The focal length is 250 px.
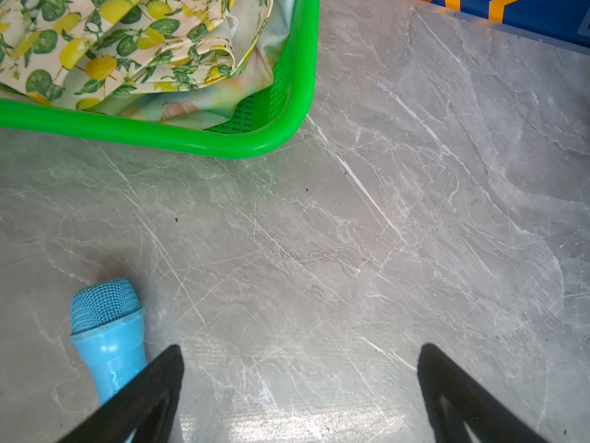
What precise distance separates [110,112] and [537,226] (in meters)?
0.511

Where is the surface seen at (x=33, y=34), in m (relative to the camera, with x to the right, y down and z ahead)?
(-0.186, -0.125, 0.181)

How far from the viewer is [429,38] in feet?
1.130

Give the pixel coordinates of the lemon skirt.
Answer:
(92, 46)

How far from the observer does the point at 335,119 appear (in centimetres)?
30.0

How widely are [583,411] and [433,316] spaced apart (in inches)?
9.37

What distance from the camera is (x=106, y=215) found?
24.4cm

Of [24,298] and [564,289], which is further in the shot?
[564,289]

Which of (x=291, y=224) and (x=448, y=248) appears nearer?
(x=291, y=224)

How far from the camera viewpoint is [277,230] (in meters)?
0.270

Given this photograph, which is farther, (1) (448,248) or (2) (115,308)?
(1) (448,248)

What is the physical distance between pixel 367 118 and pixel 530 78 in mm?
295

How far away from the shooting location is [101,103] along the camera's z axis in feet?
0.639

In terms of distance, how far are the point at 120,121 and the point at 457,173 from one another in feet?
1.193

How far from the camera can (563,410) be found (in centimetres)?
30.0

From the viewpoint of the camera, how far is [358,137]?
0.992 ft

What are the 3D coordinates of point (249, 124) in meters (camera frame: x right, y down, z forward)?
(-0.050, -0.101, 0.276)

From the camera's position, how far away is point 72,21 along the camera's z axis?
181 millimetres
